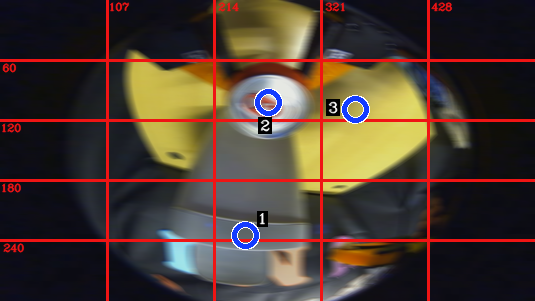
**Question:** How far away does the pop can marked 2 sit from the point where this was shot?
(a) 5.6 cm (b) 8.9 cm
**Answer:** b

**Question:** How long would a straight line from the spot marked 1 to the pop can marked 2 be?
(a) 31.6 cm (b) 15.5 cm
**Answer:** b

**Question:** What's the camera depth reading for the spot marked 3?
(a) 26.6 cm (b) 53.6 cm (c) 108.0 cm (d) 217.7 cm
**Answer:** a

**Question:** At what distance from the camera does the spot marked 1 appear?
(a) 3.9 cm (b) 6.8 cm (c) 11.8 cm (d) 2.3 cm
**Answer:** c

